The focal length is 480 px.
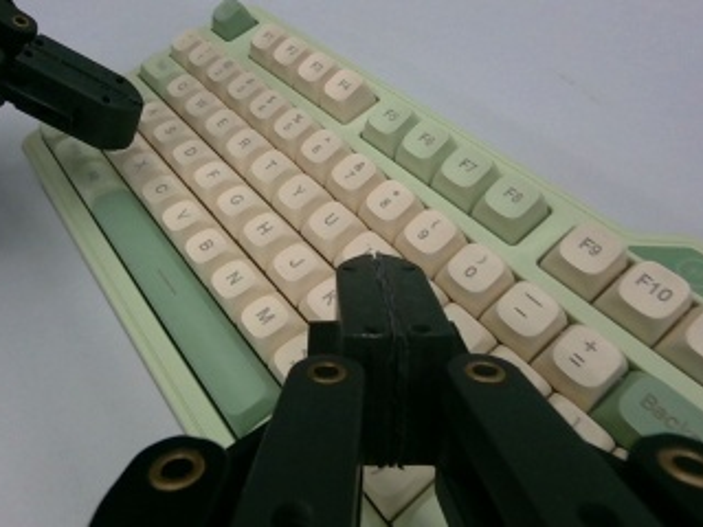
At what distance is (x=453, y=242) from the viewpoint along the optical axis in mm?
151

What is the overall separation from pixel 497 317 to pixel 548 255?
0.093 feet

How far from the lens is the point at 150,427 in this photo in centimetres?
16.2

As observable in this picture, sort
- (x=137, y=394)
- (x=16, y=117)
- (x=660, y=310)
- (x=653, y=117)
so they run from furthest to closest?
(x=16, y=117) → (x=653, y=117) → (x=137, y=394) → (x=660, y=310)

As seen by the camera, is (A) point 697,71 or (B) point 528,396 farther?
(A) point 697,71

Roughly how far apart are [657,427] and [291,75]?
7.34 inches

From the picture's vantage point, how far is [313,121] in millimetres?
190

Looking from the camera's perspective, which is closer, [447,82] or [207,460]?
[207,460]

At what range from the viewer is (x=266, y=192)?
0.18 meters

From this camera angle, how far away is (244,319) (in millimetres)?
148

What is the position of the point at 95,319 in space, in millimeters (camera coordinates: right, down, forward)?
(-104, 23, 189)

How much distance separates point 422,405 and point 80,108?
155mm

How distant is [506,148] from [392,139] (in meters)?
0.07

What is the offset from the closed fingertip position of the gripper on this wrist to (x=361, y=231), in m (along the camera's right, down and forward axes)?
(-0.001, -0.017, 0.049)

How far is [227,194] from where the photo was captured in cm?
17.9

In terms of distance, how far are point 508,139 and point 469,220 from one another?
0.08 meters

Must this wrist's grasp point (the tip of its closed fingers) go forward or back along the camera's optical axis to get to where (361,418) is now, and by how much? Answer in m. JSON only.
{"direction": "back", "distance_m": 0.052}

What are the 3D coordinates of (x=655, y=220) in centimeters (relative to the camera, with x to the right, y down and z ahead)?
(11.7, -1.7, 18.8)

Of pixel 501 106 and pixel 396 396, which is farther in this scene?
pixel 501 106

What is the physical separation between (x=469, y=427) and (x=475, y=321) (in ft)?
0.26

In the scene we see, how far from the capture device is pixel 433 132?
172 millimetres

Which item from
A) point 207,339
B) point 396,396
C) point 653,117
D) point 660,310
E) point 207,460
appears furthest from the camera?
point 653,117

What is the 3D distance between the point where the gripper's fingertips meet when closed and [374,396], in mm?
40

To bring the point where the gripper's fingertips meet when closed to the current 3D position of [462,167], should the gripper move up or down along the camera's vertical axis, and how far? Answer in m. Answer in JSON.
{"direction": "up", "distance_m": 0.039}

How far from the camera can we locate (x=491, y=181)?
160 mm

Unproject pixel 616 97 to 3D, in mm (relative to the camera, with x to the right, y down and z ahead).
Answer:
(125, -78, 229)

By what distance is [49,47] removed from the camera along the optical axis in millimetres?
160
